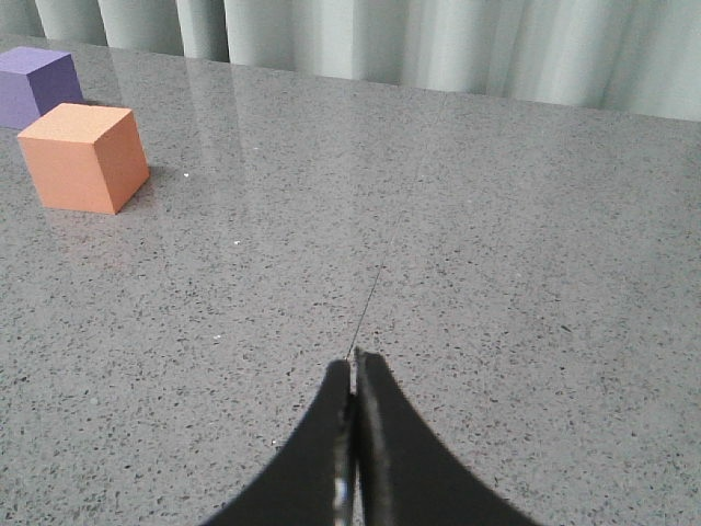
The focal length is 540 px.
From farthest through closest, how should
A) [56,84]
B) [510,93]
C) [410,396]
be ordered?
[510,93]
[56,84]
[410,396]

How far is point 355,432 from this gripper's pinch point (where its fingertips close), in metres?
0.029

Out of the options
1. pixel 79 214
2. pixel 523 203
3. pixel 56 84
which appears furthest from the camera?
pixel 56 84

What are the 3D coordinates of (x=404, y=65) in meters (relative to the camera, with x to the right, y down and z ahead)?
(0.072, -0.231, 0.675)

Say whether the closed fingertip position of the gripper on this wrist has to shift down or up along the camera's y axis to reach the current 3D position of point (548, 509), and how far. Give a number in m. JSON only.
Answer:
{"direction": "down", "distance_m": 0.086}

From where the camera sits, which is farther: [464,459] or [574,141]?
[574,141]

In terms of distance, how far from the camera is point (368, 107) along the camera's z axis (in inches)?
23.28

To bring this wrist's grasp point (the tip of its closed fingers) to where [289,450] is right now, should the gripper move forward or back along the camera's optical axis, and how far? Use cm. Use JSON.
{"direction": "back", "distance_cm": 3.8}

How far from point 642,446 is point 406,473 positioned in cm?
25.7

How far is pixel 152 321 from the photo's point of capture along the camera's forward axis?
13.13 inches

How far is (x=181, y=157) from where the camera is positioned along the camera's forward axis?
1.630 ft

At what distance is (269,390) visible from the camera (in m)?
0.295

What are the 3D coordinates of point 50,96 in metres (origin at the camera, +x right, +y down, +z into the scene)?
(-0.283, -0.146, 0.520)

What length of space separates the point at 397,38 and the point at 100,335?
0.496 meters

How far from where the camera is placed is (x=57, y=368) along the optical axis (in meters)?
0.304

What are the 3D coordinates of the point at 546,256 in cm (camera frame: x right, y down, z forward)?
(14.4, 0.5, 39.3)

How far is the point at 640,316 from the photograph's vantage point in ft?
1.140

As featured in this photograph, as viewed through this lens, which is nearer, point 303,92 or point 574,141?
point 574,141

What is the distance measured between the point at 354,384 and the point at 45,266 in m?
0.256

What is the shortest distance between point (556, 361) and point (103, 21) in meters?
0.691

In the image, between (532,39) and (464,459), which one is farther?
(532,39)

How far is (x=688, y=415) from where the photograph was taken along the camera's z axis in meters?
0.289

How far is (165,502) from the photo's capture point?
0.808ft

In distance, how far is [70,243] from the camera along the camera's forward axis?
1.289ft

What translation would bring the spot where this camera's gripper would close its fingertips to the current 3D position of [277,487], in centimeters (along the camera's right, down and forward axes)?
(-1.2, -0.2, -4.7)

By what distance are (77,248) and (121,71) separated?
0.350m

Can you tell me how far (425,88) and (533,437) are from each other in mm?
490
